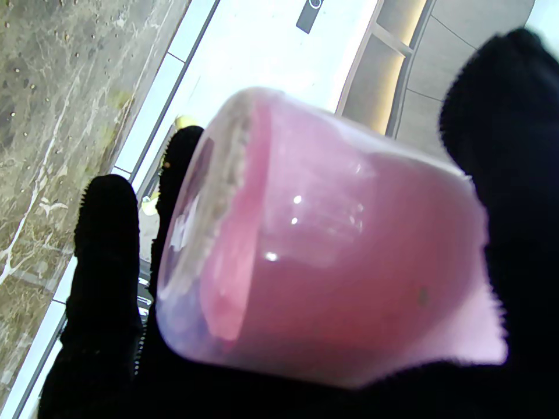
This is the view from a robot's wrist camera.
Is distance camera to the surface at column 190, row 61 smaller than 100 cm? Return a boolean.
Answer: true
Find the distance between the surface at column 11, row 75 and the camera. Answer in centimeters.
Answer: about 18.5 cm
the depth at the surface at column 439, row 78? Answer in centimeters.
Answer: about 81.3 cm
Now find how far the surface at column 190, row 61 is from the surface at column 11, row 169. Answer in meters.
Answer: about 0.449 m
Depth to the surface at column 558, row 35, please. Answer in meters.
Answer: about 0.908 m
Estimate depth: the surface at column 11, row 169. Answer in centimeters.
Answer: about 22.4 cm
